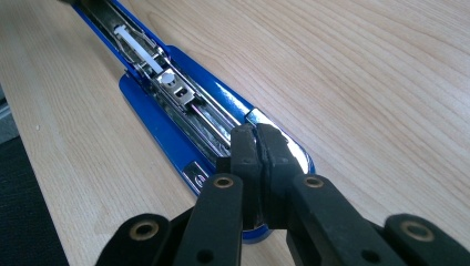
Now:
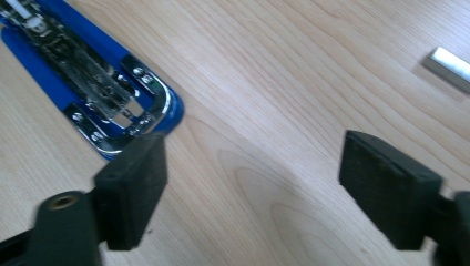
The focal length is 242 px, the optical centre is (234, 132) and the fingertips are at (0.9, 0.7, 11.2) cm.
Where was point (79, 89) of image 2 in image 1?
[202, 145]
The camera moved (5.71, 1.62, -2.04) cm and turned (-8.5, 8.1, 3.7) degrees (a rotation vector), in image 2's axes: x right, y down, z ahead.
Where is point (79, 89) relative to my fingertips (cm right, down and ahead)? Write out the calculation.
Match in image 1: (202, 145)
Lens distortion: small
Without the rotation = (202, 145) rotated by (8.5, -8.1, -3.7) degrees = (166, 112)
Shift in x = 166 − 79 = 87 px
Pixels from centre = 166 − 234 = -68 px
Depth = (focal length × move right − pixels from centre × move ahead) / shift = (242 × 5.71 − (-68) × (-2.04)) / 87 = (1381.82 − 138.72) / 87 = 1243.1 / 87 = 14.3 cm
Right of the camera ≈ -9.3 cm
Down from the camera ≈ -2.6 cm
From the fingertips = (right, down, depth) − fingertips = (-9.3, -2.6, 14.3) − (0.9, 0.7, 11.2) = (-10.2, -3.3, 3.1) cm
Between the fingers? no
